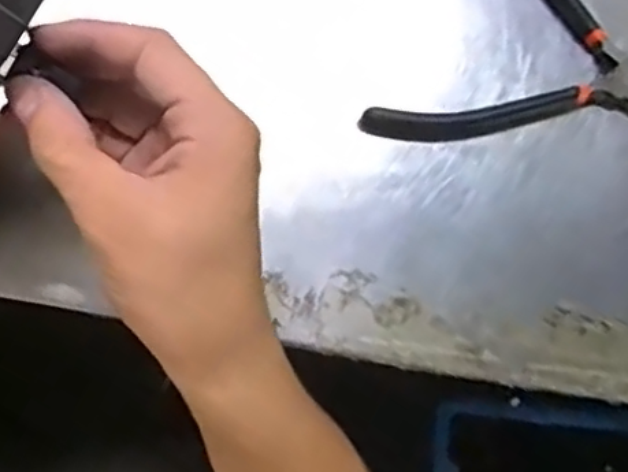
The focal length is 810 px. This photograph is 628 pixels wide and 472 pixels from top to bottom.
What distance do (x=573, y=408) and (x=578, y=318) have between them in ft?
1.680

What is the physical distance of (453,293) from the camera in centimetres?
38.7

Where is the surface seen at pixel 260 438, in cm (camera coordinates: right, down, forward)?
(-1.9, 6.8, 28.1)

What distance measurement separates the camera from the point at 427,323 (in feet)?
1.258

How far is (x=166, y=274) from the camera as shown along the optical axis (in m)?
0.258

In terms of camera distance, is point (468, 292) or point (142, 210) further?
point (468, 292)

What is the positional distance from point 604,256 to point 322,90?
5.96 inches

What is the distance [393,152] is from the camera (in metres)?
0.393

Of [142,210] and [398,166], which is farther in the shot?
[398,166]

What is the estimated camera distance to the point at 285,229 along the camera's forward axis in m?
0.381

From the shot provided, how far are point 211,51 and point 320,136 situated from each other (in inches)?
2.70

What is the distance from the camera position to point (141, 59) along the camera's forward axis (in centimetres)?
26.5

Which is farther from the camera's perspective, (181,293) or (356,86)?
(356,86)

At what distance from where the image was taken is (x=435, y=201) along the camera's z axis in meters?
0.391

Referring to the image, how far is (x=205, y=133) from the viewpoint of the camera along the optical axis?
258 mm

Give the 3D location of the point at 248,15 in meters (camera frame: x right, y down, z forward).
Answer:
(-0.032, -0.110, 0.394)

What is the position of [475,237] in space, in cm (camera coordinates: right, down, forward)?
(7.4, 0.0, 39.2)

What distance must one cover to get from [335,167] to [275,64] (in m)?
0.059

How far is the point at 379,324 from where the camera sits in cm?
38.0

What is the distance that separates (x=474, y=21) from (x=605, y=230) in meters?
0.117

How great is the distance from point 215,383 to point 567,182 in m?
0.214
